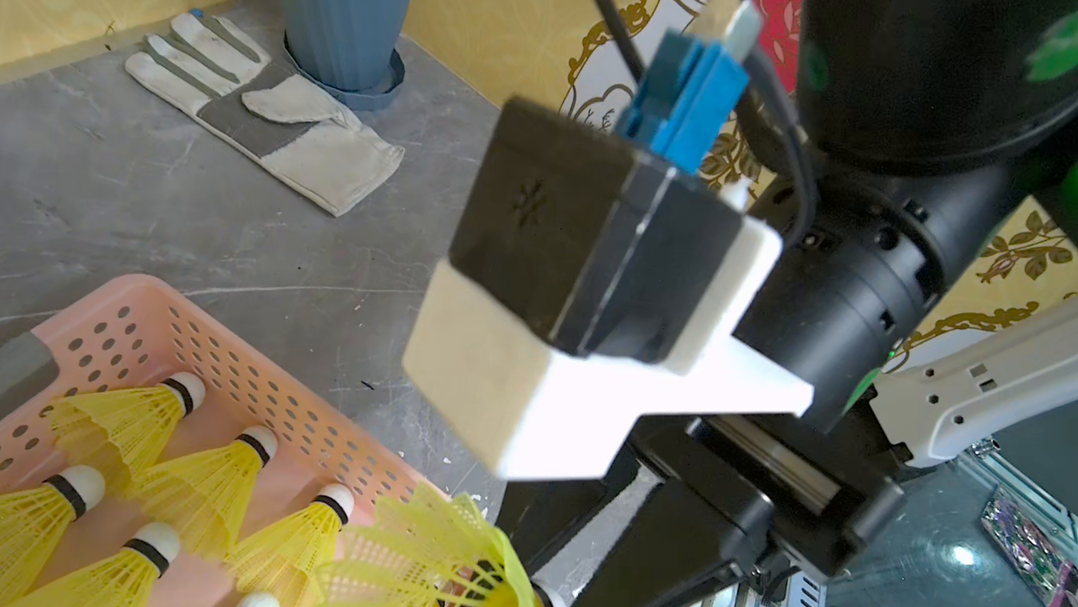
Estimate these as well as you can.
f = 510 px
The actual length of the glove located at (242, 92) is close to 25.4 cm.
